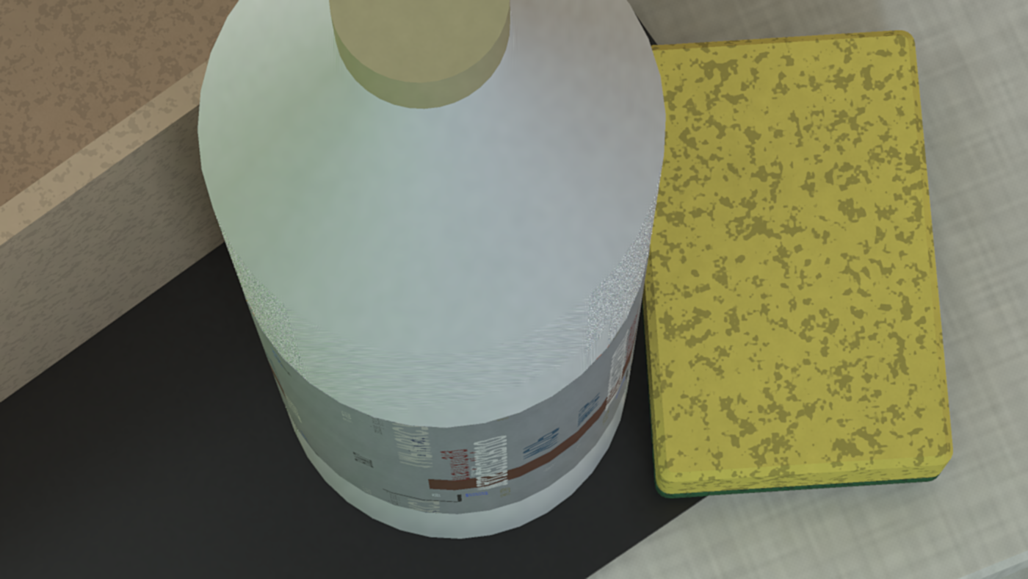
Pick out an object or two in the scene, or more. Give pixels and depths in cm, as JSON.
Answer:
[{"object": "bottle", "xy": [440, 238], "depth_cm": 60.5}]

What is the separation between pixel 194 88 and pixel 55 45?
0.134 m

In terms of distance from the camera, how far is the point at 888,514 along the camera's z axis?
2.819ft

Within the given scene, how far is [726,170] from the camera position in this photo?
848 millimetres

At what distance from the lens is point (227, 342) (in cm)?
86.7

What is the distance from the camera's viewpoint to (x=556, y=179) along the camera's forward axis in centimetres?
60.8

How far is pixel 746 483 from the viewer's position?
0.842m

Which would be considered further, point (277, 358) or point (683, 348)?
point (683, 348)

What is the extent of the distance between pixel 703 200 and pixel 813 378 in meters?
0.053

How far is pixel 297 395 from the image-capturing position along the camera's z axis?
0.745m

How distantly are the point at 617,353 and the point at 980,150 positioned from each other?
183 mm

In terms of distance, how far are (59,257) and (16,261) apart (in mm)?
21

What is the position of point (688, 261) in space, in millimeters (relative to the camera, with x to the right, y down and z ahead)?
(43, -7, 843)

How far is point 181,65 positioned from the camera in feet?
2.895

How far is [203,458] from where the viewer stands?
860mm

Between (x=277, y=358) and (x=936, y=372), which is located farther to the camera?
(x=936, y=372)

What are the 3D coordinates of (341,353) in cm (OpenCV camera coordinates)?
(-3.3, 1.2, 64.8)

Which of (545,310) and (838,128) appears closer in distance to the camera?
(545,310)
